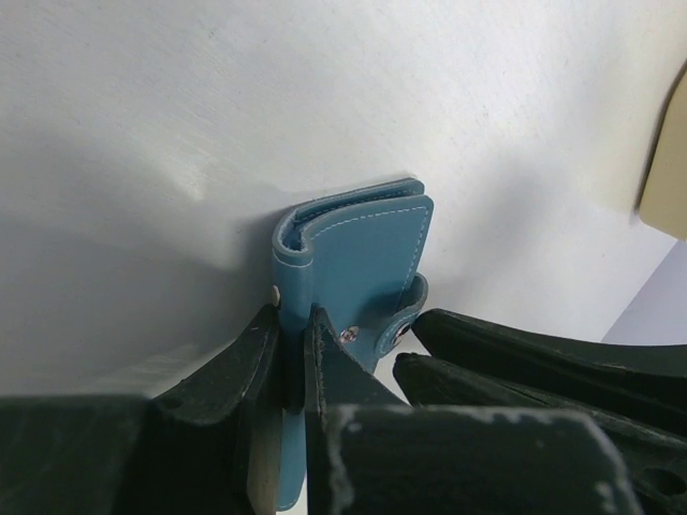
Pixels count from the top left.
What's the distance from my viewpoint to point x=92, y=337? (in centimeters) About 11.2 centimeters from the camera.
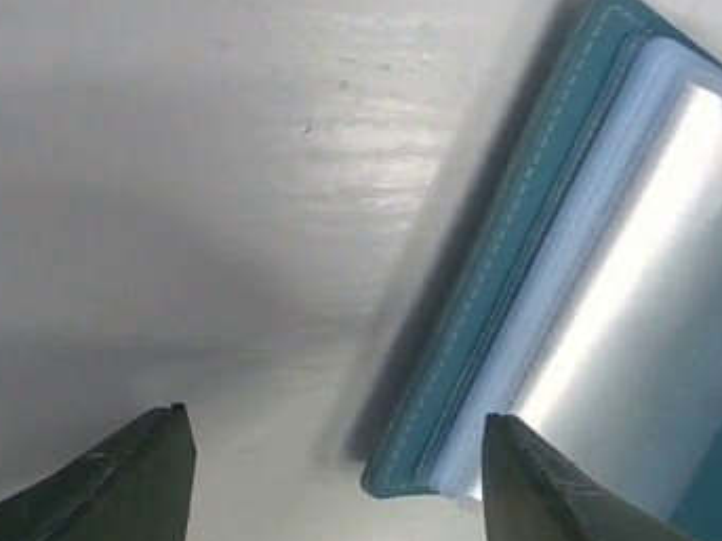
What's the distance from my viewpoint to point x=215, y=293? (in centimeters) About 15.1 centimeters from the camera.
